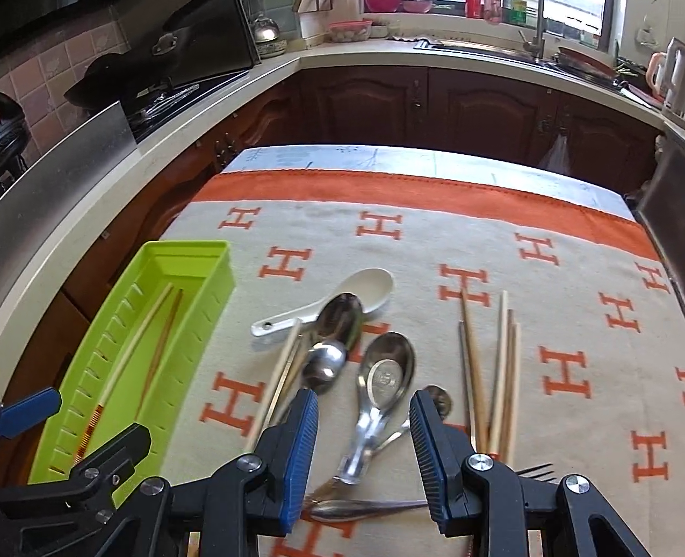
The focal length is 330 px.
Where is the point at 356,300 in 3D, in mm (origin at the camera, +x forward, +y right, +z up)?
(258, 11, -17)

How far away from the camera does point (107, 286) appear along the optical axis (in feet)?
1.22

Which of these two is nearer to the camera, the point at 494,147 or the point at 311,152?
the point at 311,152

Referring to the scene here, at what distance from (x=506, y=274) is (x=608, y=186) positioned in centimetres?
88.4

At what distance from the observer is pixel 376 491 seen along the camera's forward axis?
0.593 ft

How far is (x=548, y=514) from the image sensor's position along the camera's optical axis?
0.05 metres

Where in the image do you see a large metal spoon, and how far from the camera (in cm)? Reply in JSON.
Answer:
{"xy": [386, 371], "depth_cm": 23.8}

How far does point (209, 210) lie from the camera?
1.400 ft

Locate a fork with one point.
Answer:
(536, 471)

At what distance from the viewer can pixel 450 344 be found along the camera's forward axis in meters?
0.25

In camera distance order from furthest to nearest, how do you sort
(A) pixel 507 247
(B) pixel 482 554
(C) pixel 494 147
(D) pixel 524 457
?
(C) pixel 494 147 > (A) pixel 507 247 > (D) pixel 524 457 > (B) pixel 482 554

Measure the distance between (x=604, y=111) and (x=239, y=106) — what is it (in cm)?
93.9

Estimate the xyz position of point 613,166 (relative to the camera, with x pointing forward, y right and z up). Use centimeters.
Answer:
(71.9, 81.6, 38.2)

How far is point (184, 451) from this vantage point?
20.9 centimetres

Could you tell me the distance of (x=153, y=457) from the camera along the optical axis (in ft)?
0.63

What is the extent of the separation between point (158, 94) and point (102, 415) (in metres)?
0.72

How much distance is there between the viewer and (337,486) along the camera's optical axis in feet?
0.61

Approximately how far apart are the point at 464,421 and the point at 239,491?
189 mm

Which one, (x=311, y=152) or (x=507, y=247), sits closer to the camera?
(x=507, y=247)

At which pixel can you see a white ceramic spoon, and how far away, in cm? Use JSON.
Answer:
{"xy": [370, 285], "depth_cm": 28.4}
